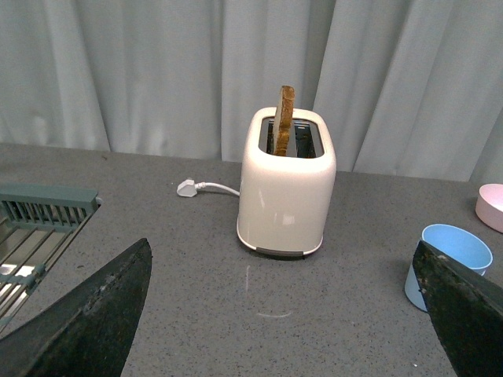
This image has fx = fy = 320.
How far does the TCP still need to travel forward to reach the level of the cup at (465, 247)?
A) 54 mm B) 115 mm C) 243 mm
C
In which direction and by how much should the end effector translate sideways to align with the cup at (465, 247)?
A) 276 mm left B) 276 mm right
B
